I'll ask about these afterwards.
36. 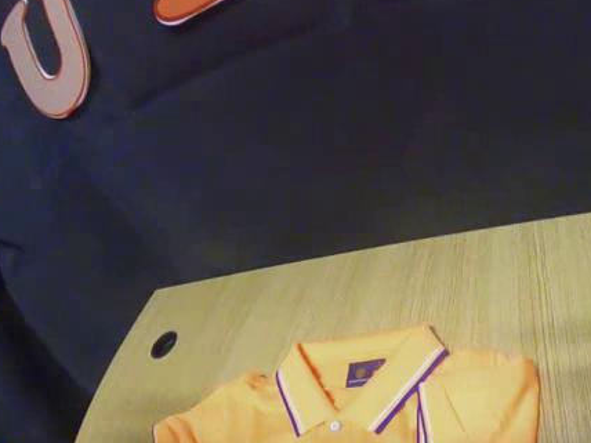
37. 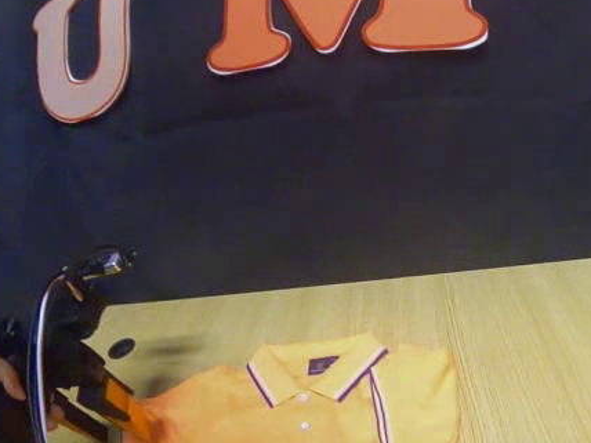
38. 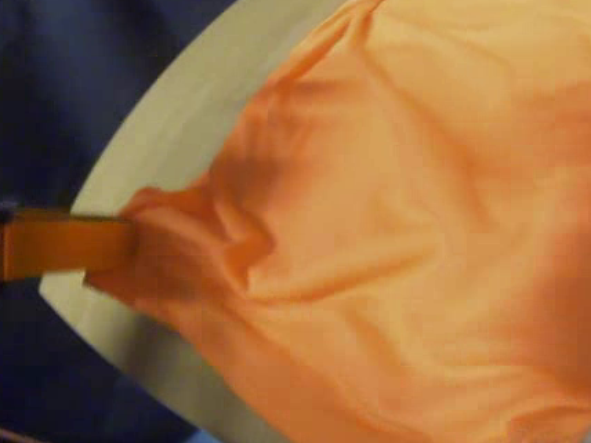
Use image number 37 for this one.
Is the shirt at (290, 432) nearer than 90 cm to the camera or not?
yes
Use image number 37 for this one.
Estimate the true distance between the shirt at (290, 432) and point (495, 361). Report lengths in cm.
24.2 cm
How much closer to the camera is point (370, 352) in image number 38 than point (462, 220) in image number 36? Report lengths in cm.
31.1 cm
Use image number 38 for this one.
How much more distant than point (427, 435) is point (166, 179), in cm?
24.1 cm
